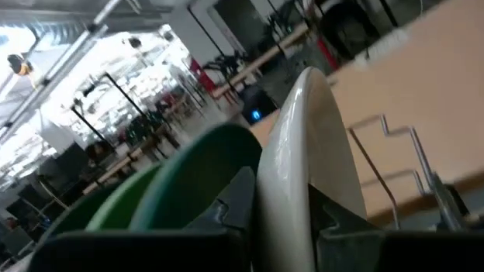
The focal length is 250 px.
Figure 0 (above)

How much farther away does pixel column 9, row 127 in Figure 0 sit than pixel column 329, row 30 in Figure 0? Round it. 3 feet
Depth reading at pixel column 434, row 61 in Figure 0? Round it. 2 feet
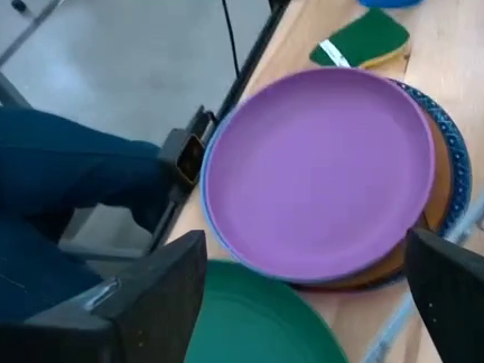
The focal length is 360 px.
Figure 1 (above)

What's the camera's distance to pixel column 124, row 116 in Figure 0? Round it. 14 feet
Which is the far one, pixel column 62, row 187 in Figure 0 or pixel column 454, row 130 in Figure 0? pixel column 62, row 187 in Figure 0
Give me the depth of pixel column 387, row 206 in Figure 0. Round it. 1 foot
